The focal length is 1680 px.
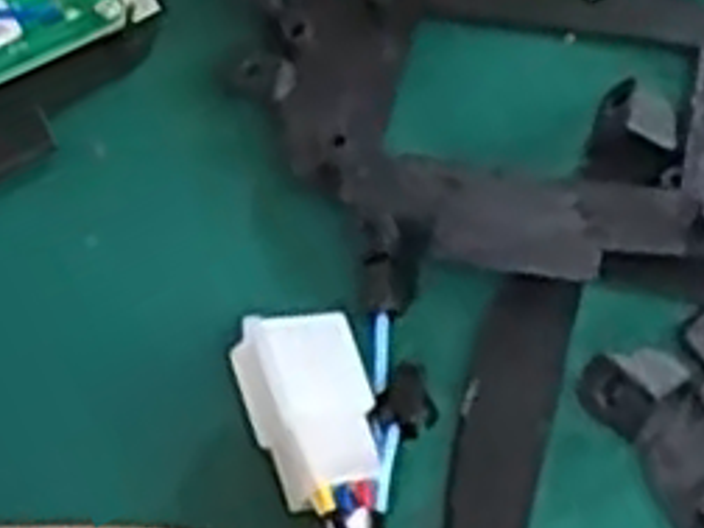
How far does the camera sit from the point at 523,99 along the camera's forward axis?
31.6cm

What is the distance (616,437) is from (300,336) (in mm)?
57

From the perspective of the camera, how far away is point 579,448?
28.6 centimetres

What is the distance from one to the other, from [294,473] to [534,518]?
41mm

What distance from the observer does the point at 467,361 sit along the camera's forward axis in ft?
0.963

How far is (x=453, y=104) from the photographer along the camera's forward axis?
1.025 feet

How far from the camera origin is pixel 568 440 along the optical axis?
28.6 cm

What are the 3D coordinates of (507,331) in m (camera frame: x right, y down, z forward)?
(0.027, 0.012, 0.296)

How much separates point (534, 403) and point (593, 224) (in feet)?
0.111

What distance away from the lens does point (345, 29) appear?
32.6 cm

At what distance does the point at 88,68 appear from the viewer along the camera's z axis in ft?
1.074

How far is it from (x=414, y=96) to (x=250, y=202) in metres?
0.036

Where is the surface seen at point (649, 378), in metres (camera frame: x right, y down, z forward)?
(0.050, 0.019, 0.282)

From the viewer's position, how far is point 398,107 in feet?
1.021

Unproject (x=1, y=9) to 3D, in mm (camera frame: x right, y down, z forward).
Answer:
(-66, -48, 330)

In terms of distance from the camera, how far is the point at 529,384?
291 millimetres
